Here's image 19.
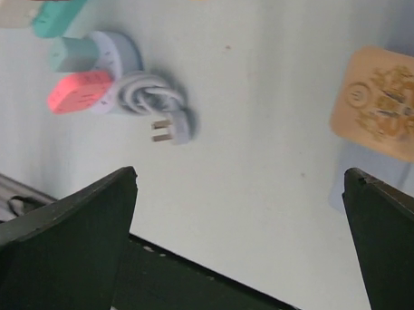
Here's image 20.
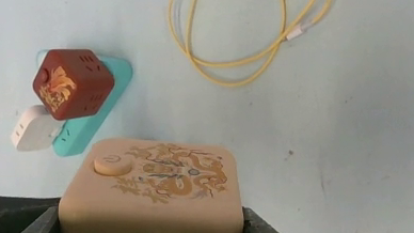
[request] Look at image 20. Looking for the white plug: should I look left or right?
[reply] left
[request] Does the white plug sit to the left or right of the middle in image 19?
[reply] left
